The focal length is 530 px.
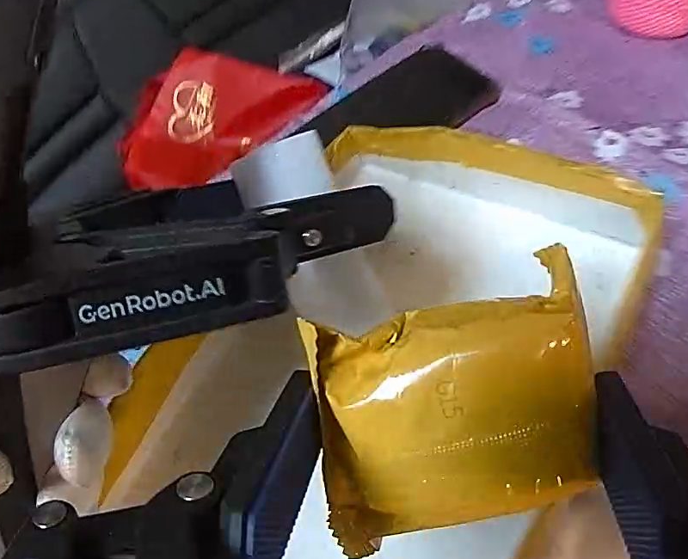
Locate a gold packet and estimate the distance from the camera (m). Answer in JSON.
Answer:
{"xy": [459, 428], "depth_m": 0.100}

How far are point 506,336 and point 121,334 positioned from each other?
3.24 inches

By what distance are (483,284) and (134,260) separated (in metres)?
0.169

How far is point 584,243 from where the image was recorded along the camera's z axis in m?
0.230

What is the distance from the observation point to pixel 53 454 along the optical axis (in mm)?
148

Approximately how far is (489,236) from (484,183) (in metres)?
0.029

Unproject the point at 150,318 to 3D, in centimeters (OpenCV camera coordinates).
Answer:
(-4.4, 0.9, 11.4)

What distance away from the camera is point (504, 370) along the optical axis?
0.324ft

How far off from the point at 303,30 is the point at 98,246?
105.9cm

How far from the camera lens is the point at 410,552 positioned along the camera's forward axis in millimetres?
190

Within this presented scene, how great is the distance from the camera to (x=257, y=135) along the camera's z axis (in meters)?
0.867

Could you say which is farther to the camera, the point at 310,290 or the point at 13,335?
the point at 310,290

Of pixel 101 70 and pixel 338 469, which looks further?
pixel 101 70

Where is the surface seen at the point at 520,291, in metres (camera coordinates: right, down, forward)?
(0.079, 0.006, 0.228)

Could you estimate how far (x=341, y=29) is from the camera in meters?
1.026

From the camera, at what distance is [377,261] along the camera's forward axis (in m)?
0.268

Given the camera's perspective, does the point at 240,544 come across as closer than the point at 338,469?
Yes

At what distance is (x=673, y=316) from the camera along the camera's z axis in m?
0.202
